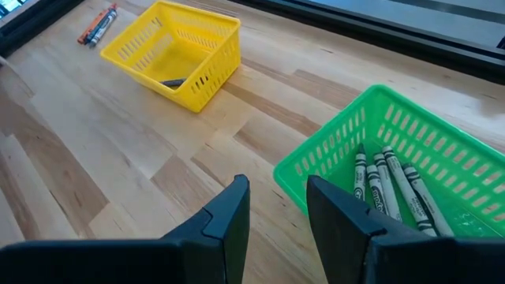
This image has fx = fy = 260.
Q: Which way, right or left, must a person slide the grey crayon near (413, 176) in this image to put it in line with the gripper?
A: left
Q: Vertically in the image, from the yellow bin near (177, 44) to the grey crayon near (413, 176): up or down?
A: down
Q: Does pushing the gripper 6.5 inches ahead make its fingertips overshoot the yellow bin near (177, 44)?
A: No
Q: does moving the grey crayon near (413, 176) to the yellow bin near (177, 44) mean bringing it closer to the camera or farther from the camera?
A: farther
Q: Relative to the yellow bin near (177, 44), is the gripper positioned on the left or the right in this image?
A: right
